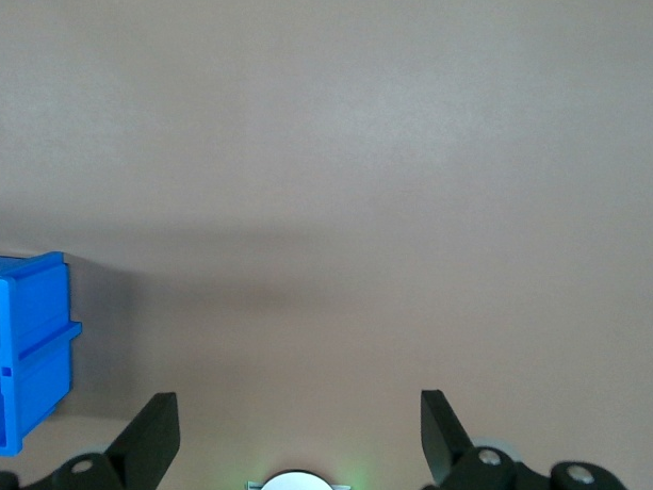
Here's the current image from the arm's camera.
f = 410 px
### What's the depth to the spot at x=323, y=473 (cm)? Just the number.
72

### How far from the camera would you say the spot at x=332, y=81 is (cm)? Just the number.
59

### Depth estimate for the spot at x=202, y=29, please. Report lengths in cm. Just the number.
58

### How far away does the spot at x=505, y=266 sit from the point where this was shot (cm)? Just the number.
64

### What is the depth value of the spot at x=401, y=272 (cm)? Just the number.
65

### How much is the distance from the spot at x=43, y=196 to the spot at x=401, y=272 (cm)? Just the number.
57

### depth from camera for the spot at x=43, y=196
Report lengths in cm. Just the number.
64

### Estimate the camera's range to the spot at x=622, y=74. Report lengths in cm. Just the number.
58

